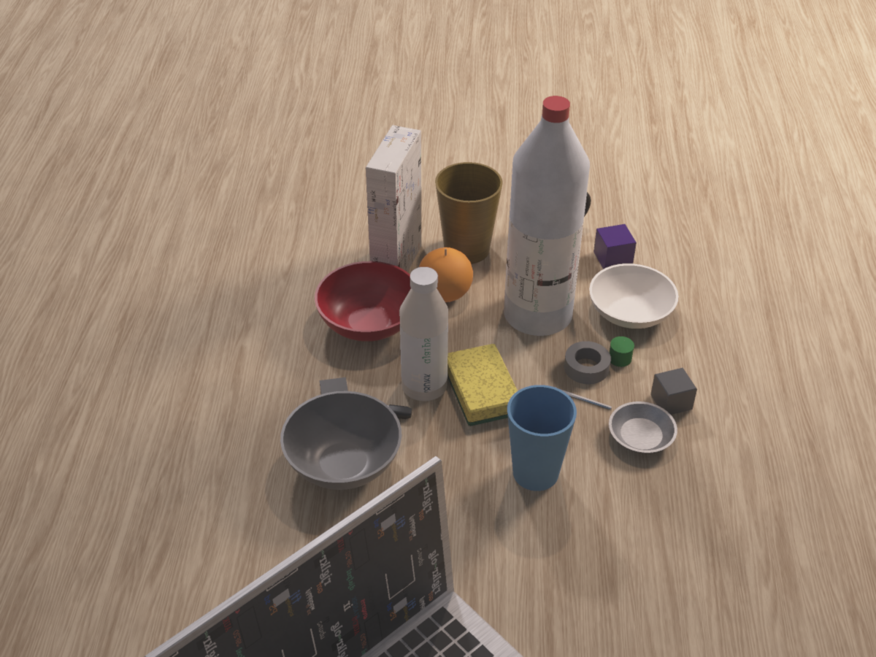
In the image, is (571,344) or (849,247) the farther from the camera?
(849,247)

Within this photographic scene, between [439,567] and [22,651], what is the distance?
413 mm

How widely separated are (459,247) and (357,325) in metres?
0.181

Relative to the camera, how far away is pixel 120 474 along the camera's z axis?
1277 mm

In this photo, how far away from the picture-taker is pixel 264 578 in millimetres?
948

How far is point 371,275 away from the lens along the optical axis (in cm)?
148.1

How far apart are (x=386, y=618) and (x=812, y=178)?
0.976 meters

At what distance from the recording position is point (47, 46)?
194.8 centimetres

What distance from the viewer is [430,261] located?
1451mm

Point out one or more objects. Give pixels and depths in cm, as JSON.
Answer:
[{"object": "bowl", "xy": [642, 427], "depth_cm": 132.6}]

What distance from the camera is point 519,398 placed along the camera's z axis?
123.3 cm

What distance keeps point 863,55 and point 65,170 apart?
1.310m

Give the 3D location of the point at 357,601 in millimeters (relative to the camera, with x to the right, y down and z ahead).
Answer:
(-73, 248, 1048)

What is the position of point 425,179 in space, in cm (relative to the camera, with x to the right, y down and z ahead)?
(-1.9, -21.7, 167.8)

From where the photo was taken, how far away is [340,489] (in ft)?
4.057

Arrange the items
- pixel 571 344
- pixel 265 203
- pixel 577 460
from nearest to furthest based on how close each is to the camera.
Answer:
pixel 577 460, pixel 571 344, pixel 265 203

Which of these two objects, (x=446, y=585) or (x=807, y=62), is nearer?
(x=446, y=585)

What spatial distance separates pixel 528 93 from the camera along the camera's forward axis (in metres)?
1.848
